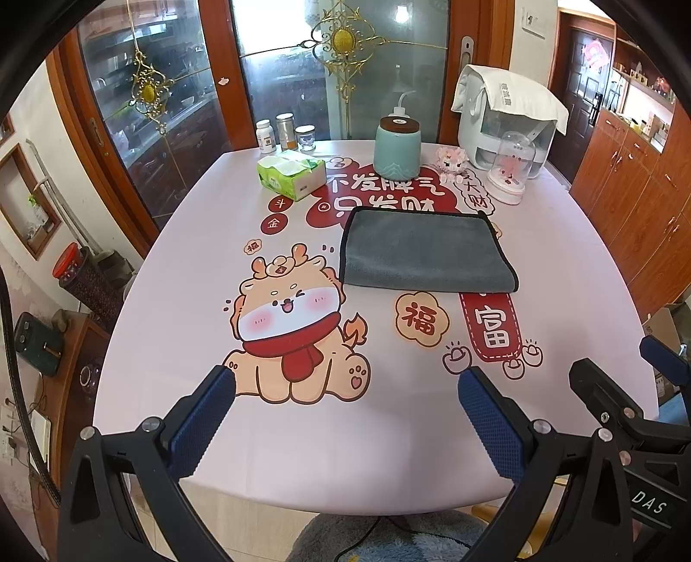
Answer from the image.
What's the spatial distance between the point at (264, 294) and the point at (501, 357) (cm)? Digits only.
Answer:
37.6
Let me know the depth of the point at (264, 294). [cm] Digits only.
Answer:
41.3
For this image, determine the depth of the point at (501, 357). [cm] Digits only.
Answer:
33.0
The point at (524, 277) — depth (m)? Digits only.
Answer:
0.407
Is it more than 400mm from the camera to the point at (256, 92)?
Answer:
Yes
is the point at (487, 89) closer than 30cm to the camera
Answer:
No
